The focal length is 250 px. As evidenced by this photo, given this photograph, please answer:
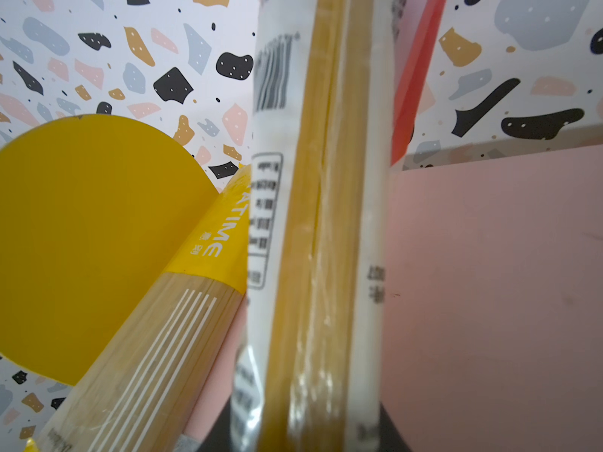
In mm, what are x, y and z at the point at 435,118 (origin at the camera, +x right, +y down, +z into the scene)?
(142, -107, 269)

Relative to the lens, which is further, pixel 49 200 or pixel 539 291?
pixel 49 200

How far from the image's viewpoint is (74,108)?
398 mm

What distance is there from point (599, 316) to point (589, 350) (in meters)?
0.016

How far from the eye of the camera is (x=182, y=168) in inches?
10.13

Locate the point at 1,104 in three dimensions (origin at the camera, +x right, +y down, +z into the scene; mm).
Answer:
(-514, -195, 433)

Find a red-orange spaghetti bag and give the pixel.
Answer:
[318,234]

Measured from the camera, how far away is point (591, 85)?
215mm

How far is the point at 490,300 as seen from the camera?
5.07 inches

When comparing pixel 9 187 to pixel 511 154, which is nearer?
pixel 9 187

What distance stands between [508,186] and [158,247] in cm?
27.6

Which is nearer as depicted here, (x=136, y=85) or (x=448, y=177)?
(x=448, y=177)

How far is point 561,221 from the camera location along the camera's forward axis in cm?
14.1

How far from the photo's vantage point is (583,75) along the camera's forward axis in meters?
0.212

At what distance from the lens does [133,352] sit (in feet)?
0.511

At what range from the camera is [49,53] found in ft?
1.124

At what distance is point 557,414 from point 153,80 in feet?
1.459

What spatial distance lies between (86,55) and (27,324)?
0.337 m
